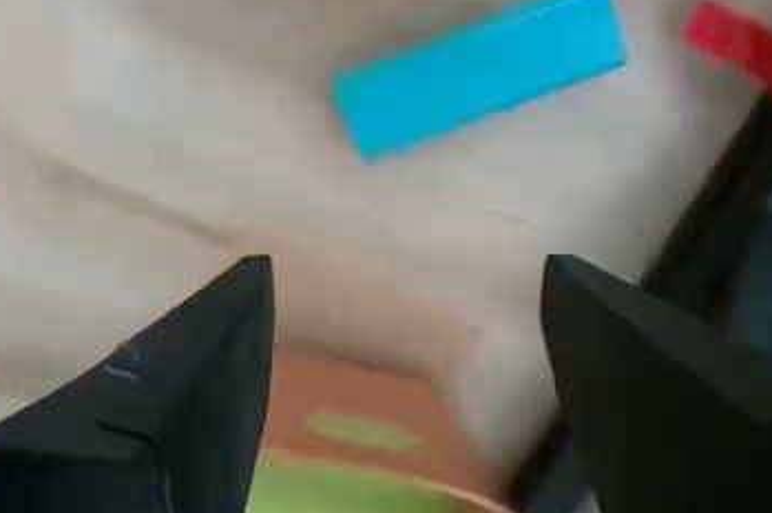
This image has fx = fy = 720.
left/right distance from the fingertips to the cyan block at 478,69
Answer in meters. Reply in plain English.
For the fingers to line up with the cyan block at 478,69, the hand should shift 0.022 meters right.
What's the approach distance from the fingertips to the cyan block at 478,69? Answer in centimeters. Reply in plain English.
In the pointing direction, the distance still to close between the jaws and the cyan block at 478,69 is 9.2 centimeters.
